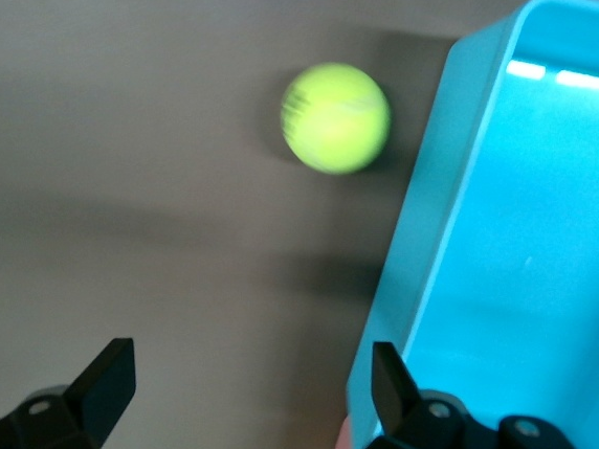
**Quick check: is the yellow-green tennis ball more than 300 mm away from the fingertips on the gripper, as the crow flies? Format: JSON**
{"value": false}

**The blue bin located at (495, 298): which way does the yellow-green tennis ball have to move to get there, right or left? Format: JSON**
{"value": "right"}

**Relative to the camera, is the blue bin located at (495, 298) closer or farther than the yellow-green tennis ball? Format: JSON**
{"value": "farther"}

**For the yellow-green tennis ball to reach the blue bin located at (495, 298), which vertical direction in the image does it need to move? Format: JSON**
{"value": "down"}

